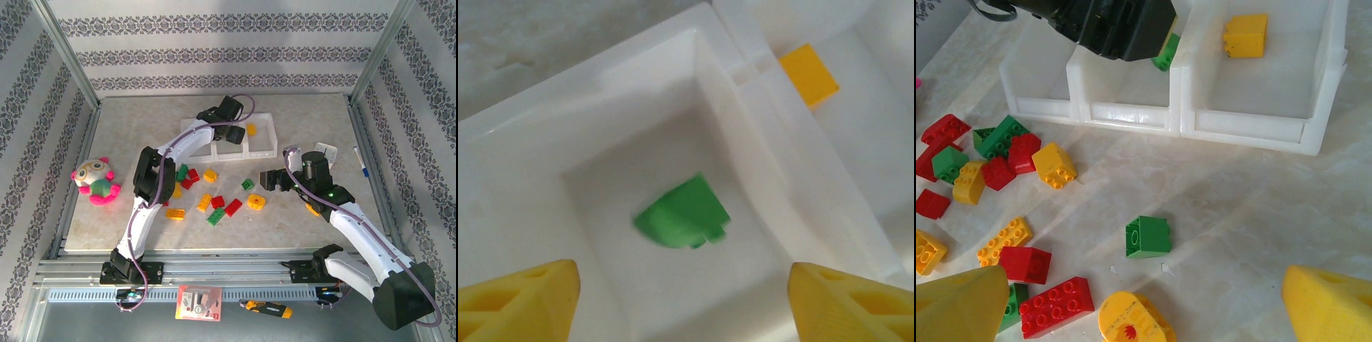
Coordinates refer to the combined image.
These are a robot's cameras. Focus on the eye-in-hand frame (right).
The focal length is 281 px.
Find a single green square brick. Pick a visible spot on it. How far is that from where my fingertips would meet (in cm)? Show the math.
Where the fingertips would meet: pixel (1145, 279), depth ≈ 9.3 cm
Single green square brick: pixel (1147, 236), depth ≈ 24.3 cm
Forward = object depth − fingertip depth = 24.3 − 9.3 = 15.0 cm
Right of the fingertips ≈ 0.3 cm
Down from the fingertips ≈ 1.9 cm
Distance = √(forward² + right² + down²) = √(15.0² + 0.3² + 1.9²) = 15.1 cm
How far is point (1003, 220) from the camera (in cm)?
33.9
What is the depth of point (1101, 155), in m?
0.335
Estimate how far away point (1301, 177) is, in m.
0.249
